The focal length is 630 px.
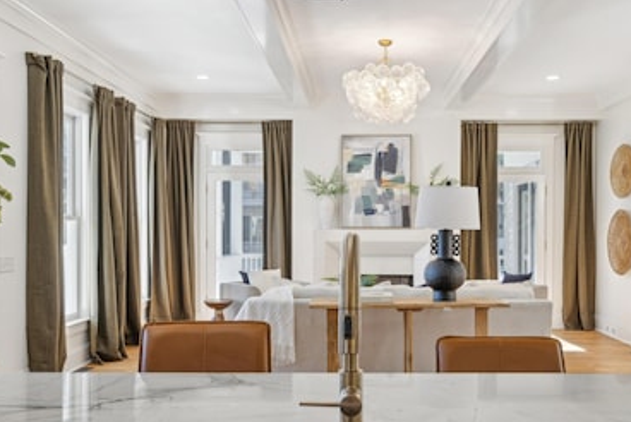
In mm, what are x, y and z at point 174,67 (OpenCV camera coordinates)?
(-1355, -1375, 6231)

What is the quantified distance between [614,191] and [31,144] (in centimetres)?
571

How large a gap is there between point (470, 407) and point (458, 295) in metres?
3.26

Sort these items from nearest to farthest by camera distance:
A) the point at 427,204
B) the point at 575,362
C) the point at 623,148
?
1. the point at 427,204
2. the point at 575,362
3. the point at 623,148

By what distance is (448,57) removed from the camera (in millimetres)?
5650

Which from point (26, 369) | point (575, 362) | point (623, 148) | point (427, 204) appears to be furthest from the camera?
point (623, 148)

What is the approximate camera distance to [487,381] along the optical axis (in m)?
1.46

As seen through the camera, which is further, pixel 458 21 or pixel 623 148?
pixel 623 148

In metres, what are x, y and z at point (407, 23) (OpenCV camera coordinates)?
(0.69, -1.40, 4.74)

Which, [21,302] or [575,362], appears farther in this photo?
[575,362]

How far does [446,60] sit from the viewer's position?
18.9 ft

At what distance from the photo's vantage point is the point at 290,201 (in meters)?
7.51

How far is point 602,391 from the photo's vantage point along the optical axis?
137 cm

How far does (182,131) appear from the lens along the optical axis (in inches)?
300

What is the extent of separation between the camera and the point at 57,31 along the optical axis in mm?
4946

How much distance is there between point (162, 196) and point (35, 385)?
19.7 feet

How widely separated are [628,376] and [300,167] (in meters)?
6.14

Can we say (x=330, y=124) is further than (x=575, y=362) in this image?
Yes

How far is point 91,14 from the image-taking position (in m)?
4.71

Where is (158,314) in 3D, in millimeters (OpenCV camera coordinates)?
(-1745, 1166, 7099)

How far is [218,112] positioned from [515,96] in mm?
3480

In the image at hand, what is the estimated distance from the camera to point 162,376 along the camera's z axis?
156 cm

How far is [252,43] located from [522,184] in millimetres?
4015
